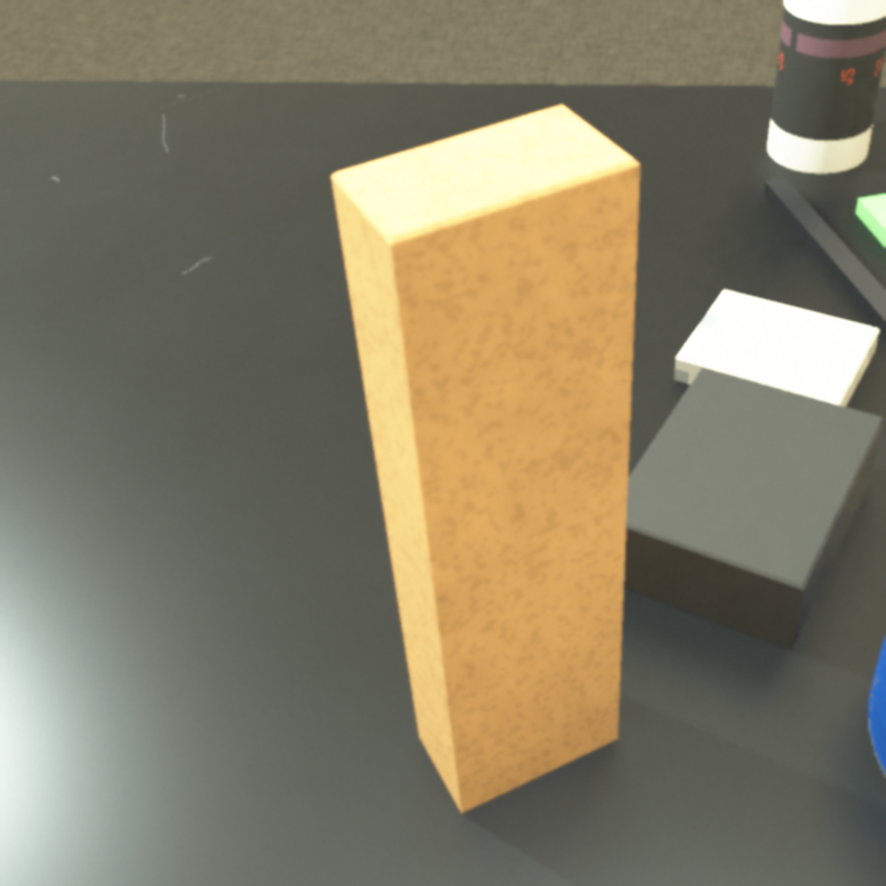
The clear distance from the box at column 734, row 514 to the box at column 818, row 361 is 0.019 m.
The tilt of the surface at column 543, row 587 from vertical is 0 degrees.
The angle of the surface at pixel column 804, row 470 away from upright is 90 degrees.
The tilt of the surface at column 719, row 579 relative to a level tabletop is 90 degrees.
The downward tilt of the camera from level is 42 degrees.
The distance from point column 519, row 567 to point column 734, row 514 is 0.103 m.
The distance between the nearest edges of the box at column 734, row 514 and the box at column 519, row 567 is 0.034 m.
